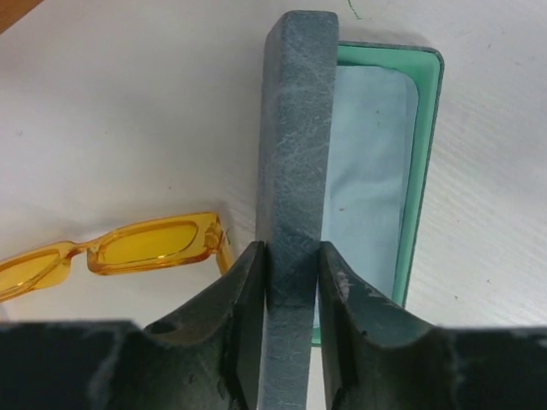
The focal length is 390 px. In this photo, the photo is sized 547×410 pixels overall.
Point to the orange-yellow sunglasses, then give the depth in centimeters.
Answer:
(122, 250), 19.7 centimeters

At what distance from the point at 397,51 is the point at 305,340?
136 millimetres

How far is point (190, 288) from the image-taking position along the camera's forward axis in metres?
0.231

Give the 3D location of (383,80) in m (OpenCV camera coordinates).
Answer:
(0.055, -0.062, 0.189)

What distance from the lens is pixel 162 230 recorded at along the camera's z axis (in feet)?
0.670

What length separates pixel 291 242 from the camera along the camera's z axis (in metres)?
0.130

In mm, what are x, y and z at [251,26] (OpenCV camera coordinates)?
(-11, -87, 187)

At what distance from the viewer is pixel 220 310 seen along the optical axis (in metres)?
0.082

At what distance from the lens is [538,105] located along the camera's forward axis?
188 millimetres

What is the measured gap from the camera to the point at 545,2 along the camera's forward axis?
174 mm

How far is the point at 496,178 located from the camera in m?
0.200

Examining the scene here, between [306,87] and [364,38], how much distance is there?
0.087 metres

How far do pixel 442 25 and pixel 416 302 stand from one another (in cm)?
15.1

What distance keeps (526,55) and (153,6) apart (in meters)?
0.184

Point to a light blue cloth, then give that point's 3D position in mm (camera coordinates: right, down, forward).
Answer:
[370,148], at (51, -30, 200)

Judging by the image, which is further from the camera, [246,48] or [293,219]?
[246,48]

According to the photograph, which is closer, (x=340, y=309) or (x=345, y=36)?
(x=340, y=309)

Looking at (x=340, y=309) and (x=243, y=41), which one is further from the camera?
(x=243, y=41)

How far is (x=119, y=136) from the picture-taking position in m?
0.207
